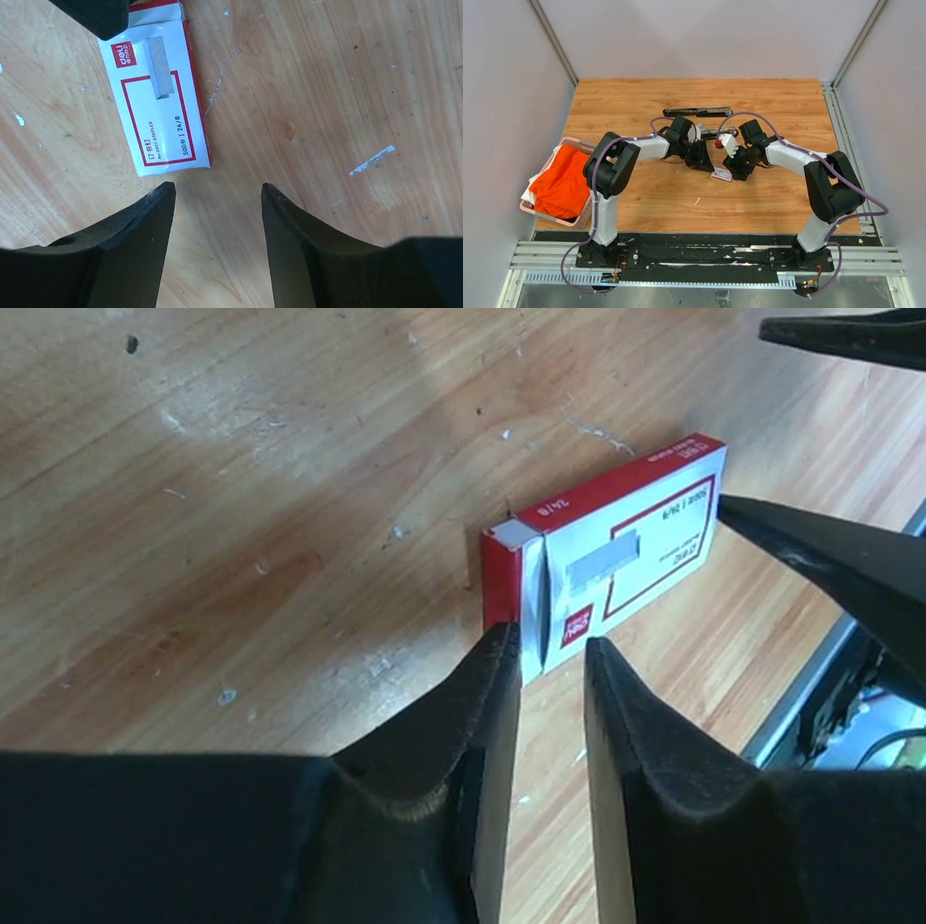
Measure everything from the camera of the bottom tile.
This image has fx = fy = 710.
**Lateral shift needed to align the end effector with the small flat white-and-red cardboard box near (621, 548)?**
Just about 0.017 meters to the right.

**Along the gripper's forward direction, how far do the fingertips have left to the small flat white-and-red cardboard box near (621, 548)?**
Around 0.026 meters forward.

